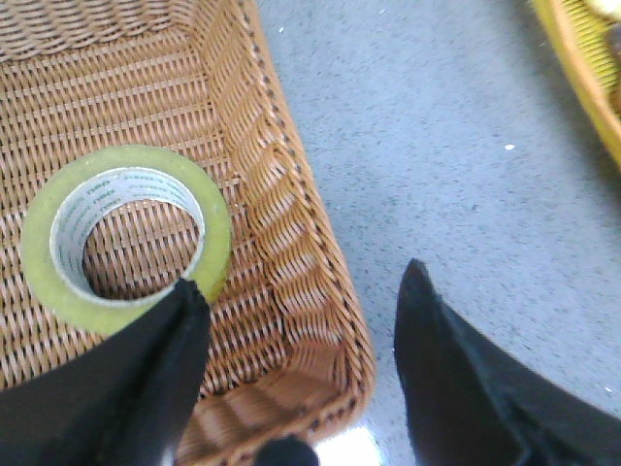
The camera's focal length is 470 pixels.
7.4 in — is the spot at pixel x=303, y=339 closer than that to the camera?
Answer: No.
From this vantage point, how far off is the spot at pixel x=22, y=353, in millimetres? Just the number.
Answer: 286
